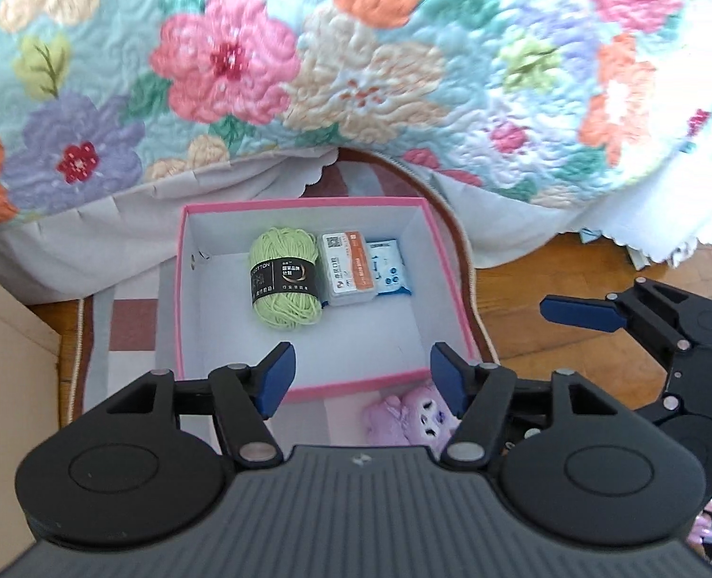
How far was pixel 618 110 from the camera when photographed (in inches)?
11.22

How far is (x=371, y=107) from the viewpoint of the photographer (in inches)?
11.73

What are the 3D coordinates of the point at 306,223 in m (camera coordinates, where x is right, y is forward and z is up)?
(-0.058, 0.406, 0.076)

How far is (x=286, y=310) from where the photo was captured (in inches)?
14.11

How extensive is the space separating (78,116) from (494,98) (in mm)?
386

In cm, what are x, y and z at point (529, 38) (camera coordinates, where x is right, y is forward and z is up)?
(14.2, 20.7, 20.1)

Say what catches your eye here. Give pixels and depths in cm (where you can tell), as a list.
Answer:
- patterned rug (129, 316): 36.8 cm
- orange-and-white packet (349, 274): 40.4 cm
- pink-rimmed box (304, 392): 30.3 cm
- blue-and-white pack (389, 276): 45.0 cm
- floral quilt (309, 80): 26.5 cm
- beige board (11, 345)

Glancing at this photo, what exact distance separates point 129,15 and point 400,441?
1.644 feet

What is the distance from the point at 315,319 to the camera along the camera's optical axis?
1.231 feet

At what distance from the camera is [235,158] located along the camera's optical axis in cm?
36.4

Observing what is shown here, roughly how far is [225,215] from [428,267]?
9.40 inches

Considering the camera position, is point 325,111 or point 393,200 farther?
point 393,200

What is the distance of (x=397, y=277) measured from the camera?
1.470 ft

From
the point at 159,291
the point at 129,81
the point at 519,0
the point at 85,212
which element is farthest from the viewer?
the point at 159,291

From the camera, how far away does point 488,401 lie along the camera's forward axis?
0.259 feet

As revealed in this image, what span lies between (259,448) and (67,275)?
0.41 m

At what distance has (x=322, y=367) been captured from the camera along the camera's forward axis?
1.313ft

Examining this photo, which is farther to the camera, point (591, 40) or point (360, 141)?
point (360, 141)
